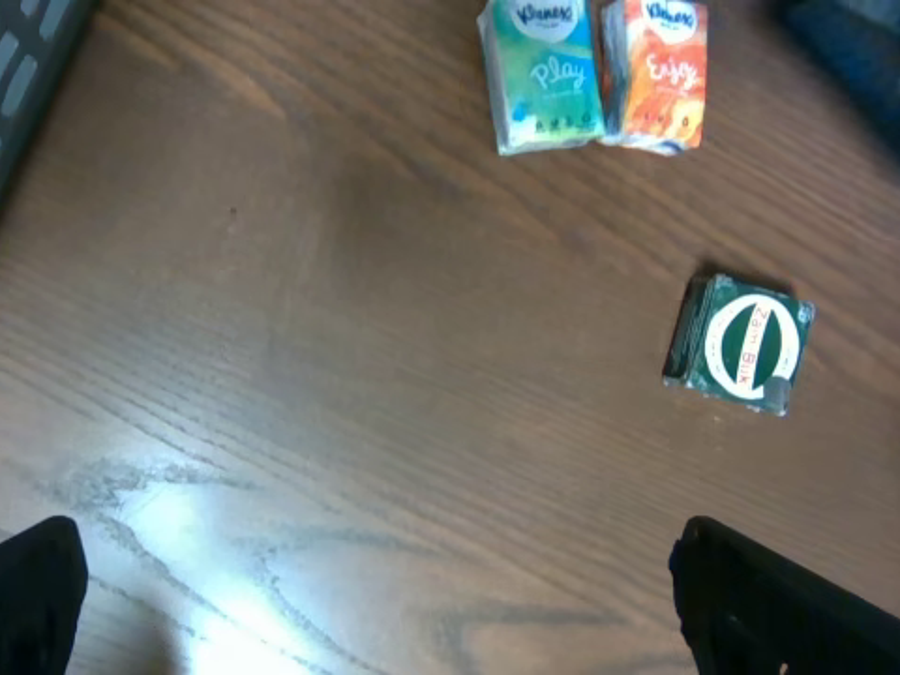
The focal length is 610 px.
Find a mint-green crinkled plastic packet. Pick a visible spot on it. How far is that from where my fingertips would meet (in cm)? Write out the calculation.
Where the fingertips would meet: pixel (368, 554), depth ≈ 9.5 cm
Mint-green crinkled plastic packet: pixel (542, 75), depth ≈ 29.9 cm
Ahead = object depth - fingertip depth = 29.9 - 9.5 = 20.4 cm
Right of the fingertips ≈ 8.4 cm
Down from the fingertips ≈ -16.4 cm
Straight-line distance = sqrt(ahead^2 + right^2 + down^2) = sqrt(20.4^2 + 8.4^2 + (-16.4)^2) = 27.5 cm
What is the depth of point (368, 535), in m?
0.328
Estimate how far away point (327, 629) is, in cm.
32.8
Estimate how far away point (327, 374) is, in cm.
32.3
